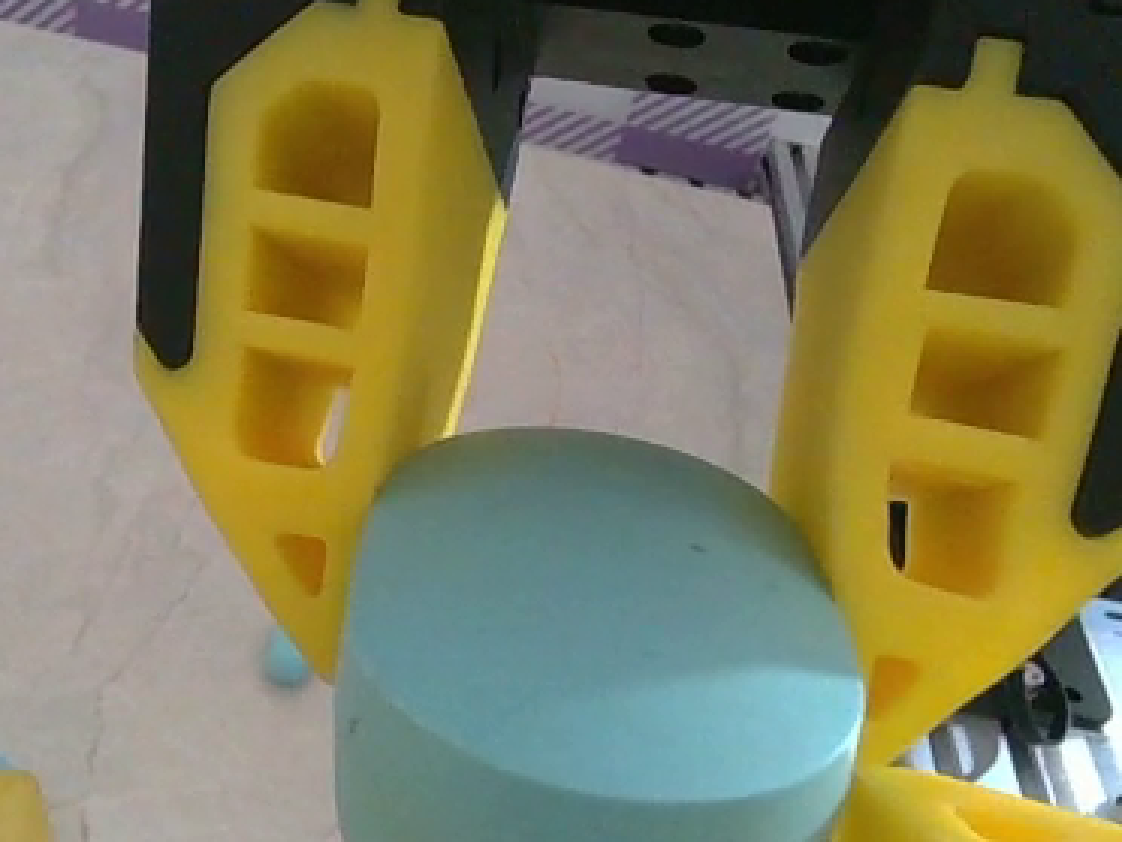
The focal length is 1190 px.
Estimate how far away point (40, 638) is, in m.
0.370
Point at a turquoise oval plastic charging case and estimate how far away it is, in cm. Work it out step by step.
Pixel: (598, 701)
Opposite edges: (335, 691), (852, 765)
Apparent span = √((852 − 335)² + (765 − 691)²) = 522 px
Actual span ≈ 3.6 cm
Distance from the camera = focal length × actual span / apparent span = 1190 × 3.6 / 522 = 8.2 cm
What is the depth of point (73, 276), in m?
0.505
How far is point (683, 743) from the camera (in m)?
0.079
